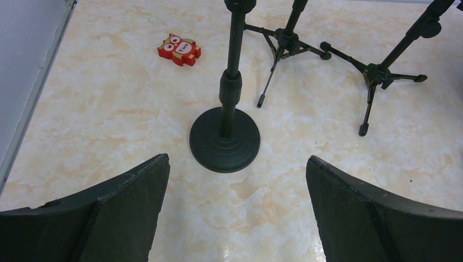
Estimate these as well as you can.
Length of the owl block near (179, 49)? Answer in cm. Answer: 7.2
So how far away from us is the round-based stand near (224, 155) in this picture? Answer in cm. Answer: 34.6
